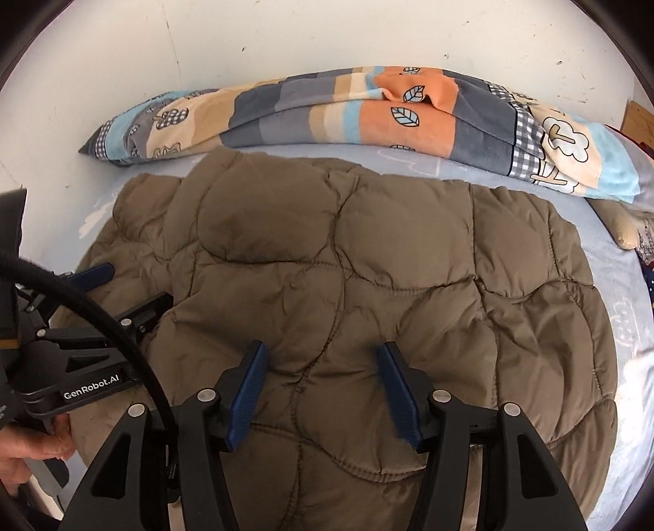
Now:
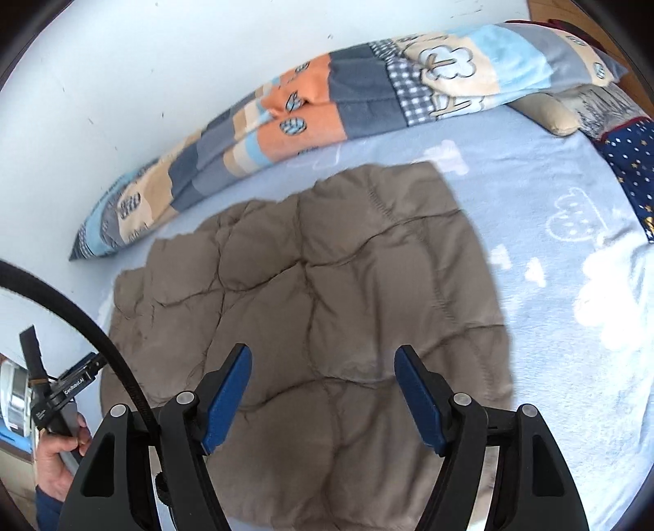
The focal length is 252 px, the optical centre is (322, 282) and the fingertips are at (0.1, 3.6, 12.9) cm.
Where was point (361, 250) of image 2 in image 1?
[533, 294]
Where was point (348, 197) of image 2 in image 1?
[536, 228]
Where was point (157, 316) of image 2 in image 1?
[199, 269]
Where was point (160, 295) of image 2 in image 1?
[210, 239]
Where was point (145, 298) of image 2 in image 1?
[167, 223]
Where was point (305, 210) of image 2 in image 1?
[492, 215]
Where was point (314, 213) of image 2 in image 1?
[503, 225]
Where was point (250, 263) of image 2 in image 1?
[405, 249]
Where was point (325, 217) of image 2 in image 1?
[512, 238]
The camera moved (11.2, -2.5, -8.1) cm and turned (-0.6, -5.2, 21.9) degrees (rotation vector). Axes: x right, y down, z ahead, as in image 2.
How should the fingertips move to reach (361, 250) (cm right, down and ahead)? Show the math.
In image 1: (533, 294)
Lens distortion: too large to triangulate
Depth by eye ≈ 18.5 cm
Right of the camera = (x − centre x) × depth ÷ focal length = (361 − 322) × 18.5 ÷ 252 = 2.9 cm
Down from the camera = (y − centre y) × depth ÷ focal length = (250 − 282) × 18.5 ÷ 252 = -2.3 cm
From the fingertips = (right, down, depth) − fingertips = (2.9, -2.3, 18.5) − (0.1, 3.6, 12.9) = (2.8, -5.9, 5.6) cm
Between the fingers? no
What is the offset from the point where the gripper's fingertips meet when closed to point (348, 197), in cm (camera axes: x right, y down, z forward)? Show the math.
In image 1: (536, 228)
Lens distortion: too large to triangulate
Depth by eye ≈ 19.5 cm
Right of the camera ≈ 2.1 cm
Down from the camera ≈ -6.8 cm
From the fingertips = (right, down, depth) − fingertips = (2.1, -6.8, 19.5) − (0.1, 3.6, 12.9) = (2.0, -10.4, 6.6) cm
Between the fingers? no
